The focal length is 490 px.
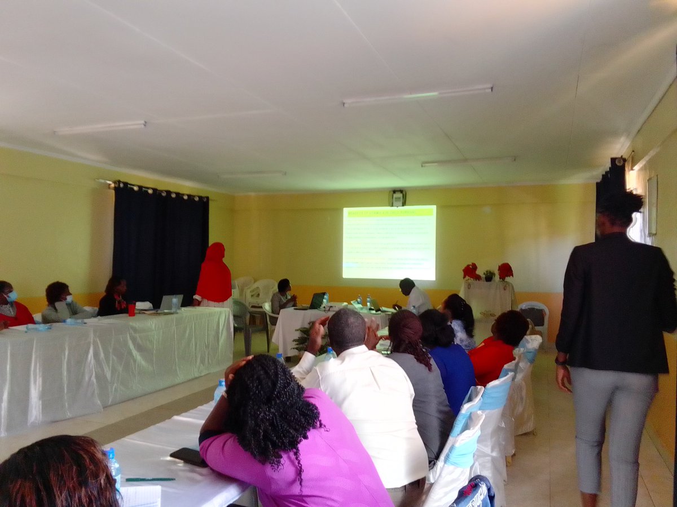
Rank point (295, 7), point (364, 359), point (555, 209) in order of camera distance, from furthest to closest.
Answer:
1. point (555, 209)
2. point (295, 7)
3. point (364, 359)

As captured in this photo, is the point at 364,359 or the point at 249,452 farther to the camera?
the point at 364,359

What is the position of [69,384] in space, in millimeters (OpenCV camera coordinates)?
(-2265, 1105, 4129)

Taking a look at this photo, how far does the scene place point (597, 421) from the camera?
2.24m

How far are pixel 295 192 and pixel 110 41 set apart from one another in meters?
6.51

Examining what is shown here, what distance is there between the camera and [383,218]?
8852mm

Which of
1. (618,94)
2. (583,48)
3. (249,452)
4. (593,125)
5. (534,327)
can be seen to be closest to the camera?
(249,452)

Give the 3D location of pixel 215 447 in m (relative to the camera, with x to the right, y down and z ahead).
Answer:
(-0.37, 0.58, 1.46)

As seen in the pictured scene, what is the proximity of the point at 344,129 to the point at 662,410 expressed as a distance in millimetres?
3554

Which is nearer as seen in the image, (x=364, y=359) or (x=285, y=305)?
(x=364, y=359)

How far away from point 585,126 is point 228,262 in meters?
6.88

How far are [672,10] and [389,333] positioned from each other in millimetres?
2181

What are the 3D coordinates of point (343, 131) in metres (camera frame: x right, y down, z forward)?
(0.05, -1.20, 4.83)

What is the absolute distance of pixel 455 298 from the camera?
388 cm

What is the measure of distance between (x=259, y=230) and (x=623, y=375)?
8.10m

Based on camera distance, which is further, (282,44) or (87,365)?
(87,365)

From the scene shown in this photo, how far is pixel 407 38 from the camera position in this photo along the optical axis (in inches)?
112

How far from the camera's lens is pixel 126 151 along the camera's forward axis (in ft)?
19.3

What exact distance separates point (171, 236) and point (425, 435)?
6412mm

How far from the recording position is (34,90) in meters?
3.77

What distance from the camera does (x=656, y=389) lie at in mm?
2178

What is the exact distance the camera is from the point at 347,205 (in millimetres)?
9039

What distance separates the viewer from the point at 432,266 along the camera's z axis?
8.48 meters
